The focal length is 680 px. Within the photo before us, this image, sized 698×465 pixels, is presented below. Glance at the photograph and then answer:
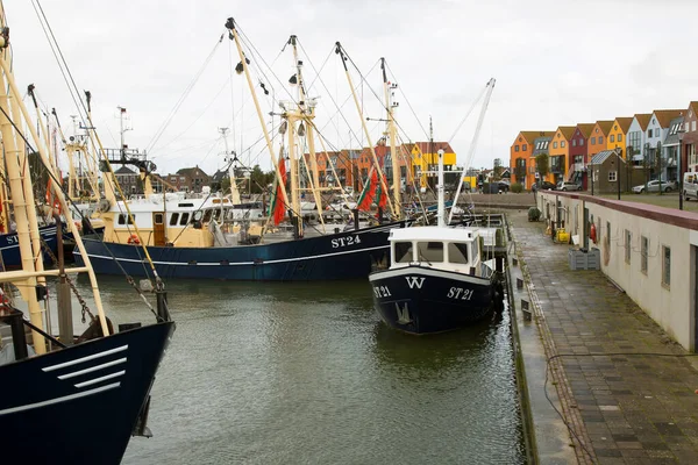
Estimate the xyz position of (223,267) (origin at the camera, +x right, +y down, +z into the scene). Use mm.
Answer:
(-5635, 1599, 30734)

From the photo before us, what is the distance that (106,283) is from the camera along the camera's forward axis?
32438mm

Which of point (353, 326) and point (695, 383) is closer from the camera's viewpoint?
point (695, 383)

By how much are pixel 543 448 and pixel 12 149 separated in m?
8.09

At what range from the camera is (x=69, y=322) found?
923 cm

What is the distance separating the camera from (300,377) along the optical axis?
15.2 m

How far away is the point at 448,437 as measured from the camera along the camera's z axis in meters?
11.3

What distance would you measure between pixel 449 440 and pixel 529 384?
174 centimetres

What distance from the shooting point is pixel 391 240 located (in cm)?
1786

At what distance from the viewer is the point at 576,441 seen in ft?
26.7

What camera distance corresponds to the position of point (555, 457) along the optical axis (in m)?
7.77

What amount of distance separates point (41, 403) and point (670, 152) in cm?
7064

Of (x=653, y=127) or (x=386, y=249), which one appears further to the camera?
(x=653, y=127)

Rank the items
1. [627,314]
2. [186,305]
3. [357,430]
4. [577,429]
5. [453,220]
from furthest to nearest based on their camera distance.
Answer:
[453,220] → [186,305] → [627,314] → [357,430] → [577,429]

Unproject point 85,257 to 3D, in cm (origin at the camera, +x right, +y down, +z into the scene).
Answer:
(-372, 35, 962)

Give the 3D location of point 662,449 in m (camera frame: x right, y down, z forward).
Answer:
(3.60, 2.49, 7.83)

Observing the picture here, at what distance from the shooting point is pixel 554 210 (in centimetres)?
3859

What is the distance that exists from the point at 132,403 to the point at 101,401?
0.52 meters

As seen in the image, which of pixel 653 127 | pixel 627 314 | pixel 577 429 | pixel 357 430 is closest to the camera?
pixel 577 429

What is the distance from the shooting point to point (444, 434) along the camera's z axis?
11.5 meters

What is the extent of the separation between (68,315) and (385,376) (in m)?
7.68

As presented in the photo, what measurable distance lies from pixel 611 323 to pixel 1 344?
450 inches

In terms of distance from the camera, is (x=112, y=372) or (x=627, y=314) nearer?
(x=112, y=372)
